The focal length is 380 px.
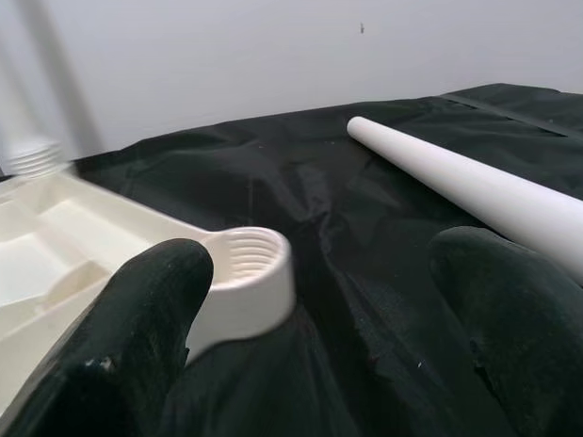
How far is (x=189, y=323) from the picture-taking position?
0.282ft

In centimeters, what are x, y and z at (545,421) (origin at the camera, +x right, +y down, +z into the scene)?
(4.1, 3.3, 6.3)

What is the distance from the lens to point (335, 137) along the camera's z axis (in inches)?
16.97

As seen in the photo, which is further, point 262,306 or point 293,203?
point 293,203

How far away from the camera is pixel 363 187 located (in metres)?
0.296

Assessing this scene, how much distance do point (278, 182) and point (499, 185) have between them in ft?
0.541

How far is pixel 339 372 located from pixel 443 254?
0.250 ft

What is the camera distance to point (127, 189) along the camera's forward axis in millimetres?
380

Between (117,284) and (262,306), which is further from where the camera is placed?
(262,306)

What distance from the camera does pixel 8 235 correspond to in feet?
1.050

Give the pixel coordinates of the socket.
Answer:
(247,274)

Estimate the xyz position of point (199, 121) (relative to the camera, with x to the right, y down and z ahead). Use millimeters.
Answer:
(-123, -129, 506)

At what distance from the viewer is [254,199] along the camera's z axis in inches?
11.73

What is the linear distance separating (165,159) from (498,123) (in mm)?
370

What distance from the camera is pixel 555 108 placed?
0.442 m

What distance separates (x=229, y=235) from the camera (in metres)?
0.204

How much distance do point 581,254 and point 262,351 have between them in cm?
15.0

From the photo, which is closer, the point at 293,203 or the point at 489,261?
the point at 489,261
